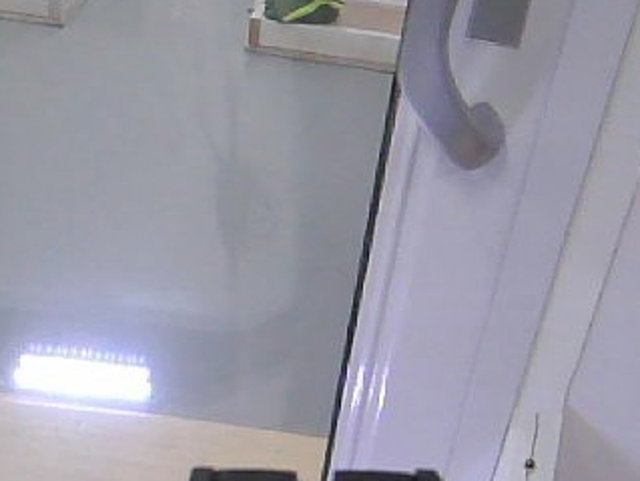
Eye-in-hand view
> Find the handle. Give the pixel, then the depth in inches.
x=426, y=31, 17.6 inches
